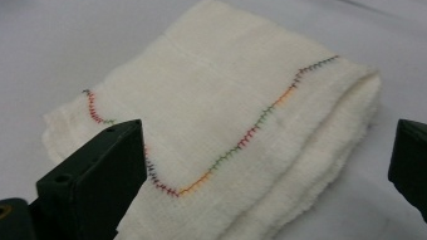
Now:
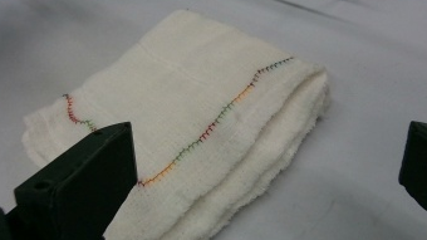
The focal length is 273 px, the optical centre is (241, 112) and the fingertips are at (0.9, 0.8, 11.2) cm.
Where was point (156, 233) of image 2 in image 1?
out of view
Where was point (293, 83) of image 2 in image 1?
[343, 86]
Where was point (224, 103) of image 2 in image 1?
[263, 106]
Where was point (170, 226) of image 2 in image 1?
out of view
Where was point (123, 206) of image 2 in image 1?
[156, 218]
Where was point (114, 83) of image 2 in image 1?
[139, 79]
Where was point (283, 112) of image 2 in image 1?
[330, 118]
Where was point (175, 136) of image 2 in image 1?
[210, 142]
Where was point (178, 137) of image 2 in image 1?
[214, 143]
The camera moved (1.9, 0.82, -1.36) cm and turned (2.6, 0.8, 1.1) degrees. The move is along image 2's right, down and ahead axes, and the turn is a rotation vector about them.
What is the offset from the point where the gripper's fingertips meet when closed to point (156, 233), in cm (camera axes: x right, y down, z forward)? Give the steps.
In image 1: out of view, so can't triangulate
Depth ~ 12.8 cm
Right of the camera = (x - centre x) * depth / focal length = (156 - 241) * 12.8 / 273 = -4.0 cm
Down from the camera = (y - centre y) * depth / focal length = (233 - 112) * 12.8 / 273 = 5.7 cm
Offset = (right, down, depth) - fingertips = (-4.0, 5.7, 12.8) - (0.9, 0.8, 11.2) = (-4.9, 4.9, 1.6) cm
Would closing now pinch that exact spot? no
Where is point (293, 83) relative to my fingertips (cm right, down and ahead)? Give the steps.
In image 1: (343, 86)
Lens distortion: small
With the camera's turn undone = (343, 86) rotated by (-2.6, -0.8, -1.1) degrees = (338, 97)
Parallax in x = 338 - 293 = 45 px
Pixels from centre = 338 - 241 = 97 px
Depth = (focal length * move right - pixels from centre * move ahead) / parallax = (273 * 1.9 - 97 * (-1.36)) / 45 = (518.7 - (-131.92)) / 45 = 650.62 / 45 = 14.5 cm
Right of the camera = (x - centre x) * depth / focal length = (293 - 241) * 14.5 / 273 = 2.8 cm
Down from the camera = (y - centre y) * depth / focal length = (83 - 112) * 14.5 / 273 = -1.5 cm
Offset = (right, down, depth) - fingertips = (2.8, -1.5, 14.5) - (0.9, 0.8, 11.2) = (1.9, -2.3, 3.3) cm
Would closing now pinch that exact spot? no
